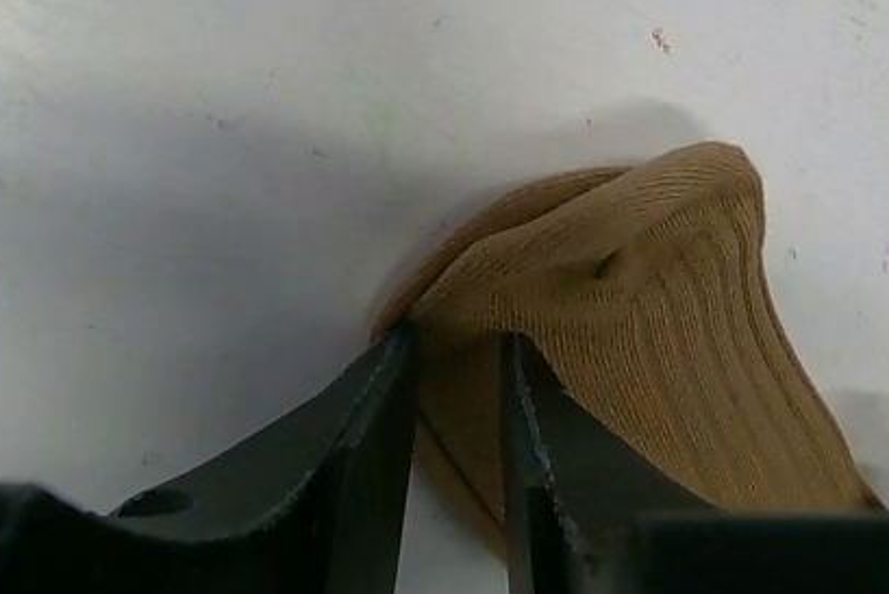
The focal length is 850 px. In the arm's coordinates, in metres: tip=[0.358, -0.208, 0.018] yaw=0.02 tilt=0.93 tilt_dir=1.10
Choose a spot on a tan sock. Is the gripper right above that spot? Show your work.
Tan sock: at (627, 273)
Going straight down, the gripper lands at: (444, 345)
Error right in the picture ≈ 0.040 m
Error up in the picture ≈ 0.010 m
Picture right, in the arm's axes = (cos(yaw), sin(yaw)) = (cos(0.02), sin(0.02)) = (1.000, 0.020)
Picture up, in the arm's axes = (-sin(yaw), cos(yaw)) = (-0.020, 1.000)
Move = error right × picture right + error up × picture up = 0.040 × (1.000, 0.020) + 0.010 × (-0.020, 1.000) = (0.040, 0.011) m
New position = tip + move = (0.358, -0.208) + (0.040, 0.011) = (0.398, -0.197) m
Length of the move = √(0.040² + 0.011²) = 0.041 m
Lined up (within 0.02 m)? 0.041 ≥ 0.02, so no
